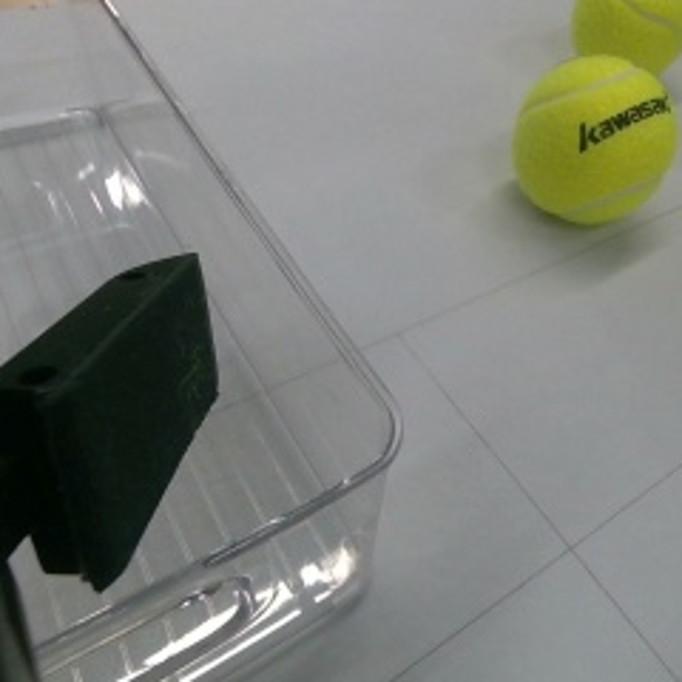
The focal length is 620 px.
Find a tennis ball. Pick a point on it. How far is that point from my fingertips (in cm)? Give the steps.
Where the fingertips would meet: at (458, 314), depth ≈ 10.8 cm
Tennis ball: at (598, 134), depth ≈ 22.7 cm
Forward = object depth - fingertip depth = 22.7 - 10.8 = 11.9 cm
Right of the fingertips ≈ 5.7 cm
Down from the fingertips ≈ -7.1 cm
Distance = √(forward² + right² + down²) = √(11.9² + 5.7² + (-7.1)²) = 15.0 cm
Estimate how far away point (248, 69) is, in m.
0.325
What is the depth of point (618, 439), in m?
0.203
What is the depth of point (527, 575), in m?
0.171
